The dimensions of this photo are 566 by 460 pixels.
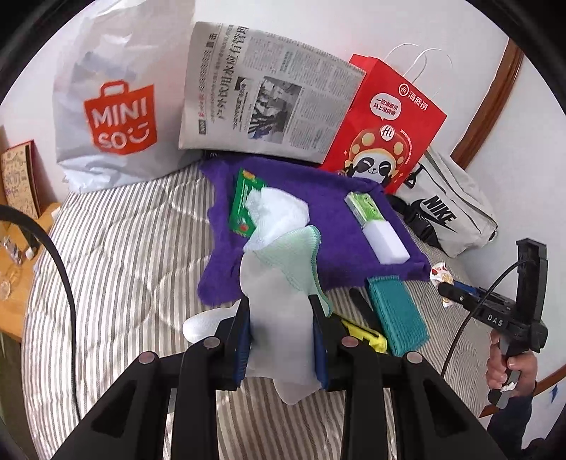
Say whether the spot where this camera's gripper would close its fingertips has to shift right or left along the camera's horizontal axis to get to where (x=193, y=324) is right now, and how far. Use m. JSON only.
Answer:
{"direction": "left", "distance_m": 0.054}

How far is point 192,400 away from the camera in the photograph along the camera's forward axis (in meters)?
0.047

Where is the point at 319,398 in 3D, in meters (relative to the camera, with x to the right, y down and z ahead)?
(0.039, 0.150, 0.172)

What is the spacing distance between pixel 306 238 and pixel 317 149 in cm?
26.1

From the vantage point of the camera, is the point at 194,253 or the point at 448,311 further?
the point at 448,311

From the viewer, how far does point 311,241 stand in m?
0.153

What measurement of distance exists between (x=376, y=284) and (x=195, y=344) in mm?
245

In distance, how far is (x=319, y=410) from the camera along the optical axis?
16.4 centimetres

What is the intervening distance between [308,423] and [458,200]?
1.832ft

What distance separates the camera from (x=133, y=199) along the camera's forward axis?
24.3 cm

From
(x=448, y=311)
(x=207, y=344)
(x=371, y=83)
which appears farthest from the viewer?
(x=448, y=311)

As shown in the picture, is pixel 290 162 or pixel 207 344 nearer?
pixel 207 344

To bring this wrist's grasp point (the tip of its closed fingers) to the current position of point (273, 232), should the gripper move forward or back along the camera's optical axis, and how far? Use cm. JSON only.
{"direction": "forward", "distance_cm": 11.3}

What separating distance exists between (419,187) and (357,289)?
337 mm

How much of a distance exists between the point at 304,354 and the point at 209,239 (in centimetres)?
19.1

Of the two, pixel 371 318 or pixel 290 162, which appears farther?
pixel 290 162

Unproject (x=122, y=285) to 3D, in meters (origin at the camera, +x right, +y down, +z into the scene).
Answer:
(-0.160, 0.041, 0.177)

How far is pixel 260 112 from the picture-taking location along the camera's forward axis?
278mm

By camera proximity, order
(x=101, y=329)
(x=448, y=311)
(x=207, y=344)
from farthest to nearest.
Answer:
1. (x=448, y=311)
2. (x=101, y=329)
3. (x=207, y=344)

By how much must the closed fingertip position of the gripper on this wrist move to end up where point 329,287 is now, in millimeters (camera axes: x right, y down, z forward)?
(59, 16, 122)

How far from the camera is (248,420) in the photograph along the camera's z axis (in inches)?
5.60

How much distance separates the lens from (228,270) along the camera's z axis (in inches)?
7.26

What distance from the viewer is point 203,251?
9.33 inches

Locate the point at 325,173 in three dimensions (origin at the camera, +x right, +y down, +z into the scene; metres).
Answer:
(0.085, -0.132, 0.377)

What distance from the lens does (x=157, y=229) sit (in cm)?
23.1

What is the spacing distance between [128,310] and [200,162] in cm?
26.4

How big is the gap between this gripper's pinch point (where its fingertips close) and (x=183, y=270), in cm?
13.2
